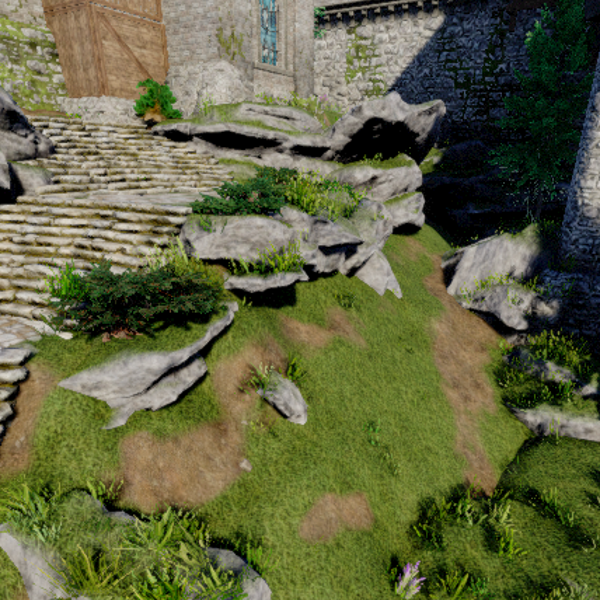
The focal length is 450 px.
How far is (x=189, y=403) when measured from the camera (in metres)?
8.53

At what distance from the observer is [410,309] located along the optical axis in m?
15.3

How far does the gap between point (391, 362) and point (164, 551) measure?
321 inches

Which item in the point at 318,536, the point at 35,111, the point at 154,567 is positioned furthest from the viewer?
the point at 35,111

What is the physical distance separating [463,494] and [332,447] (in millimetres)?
3890

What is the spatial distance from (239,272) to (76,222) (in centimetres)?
400

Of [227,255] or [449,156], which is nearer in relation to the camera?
[227,255]

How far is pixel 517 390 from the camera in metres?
13.6

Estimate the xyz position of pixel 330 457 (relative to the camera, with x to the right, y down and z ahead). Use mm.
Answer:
(658, 3334, 9096)

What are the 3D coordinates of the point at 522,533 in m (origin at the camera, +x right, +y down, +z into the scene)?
(5.21, 5.47, 9.45)

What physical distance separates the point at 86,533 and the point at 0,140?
10.5 metres

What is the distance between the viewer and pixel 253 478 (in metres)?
8.30

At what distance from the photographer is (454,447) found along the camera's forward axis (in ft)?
37.3

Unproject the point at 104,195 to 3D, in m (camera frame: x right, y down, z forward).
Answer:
(-5.37, -2.82, 13.71)

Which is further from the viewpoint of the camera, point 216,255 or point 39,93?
point 39,93

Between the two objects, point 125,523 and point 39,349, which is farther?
point 39,349

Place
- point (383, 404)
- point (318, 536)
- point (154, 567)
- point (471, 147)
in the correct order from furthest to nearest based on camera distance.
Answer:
point (471, 147), point (383, 404), point (318, 536), point (154, 567)

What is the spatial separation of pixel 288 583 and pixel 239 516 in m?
1.40

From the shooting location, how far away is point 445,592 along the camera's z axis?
8.15m

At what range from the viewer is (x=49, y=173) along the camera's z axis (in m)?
13.2

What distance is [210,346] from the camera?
365 inches

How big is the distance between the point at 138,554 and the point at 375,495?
5057 millimetres

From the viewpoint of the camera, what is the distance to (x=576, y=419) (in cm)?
1219
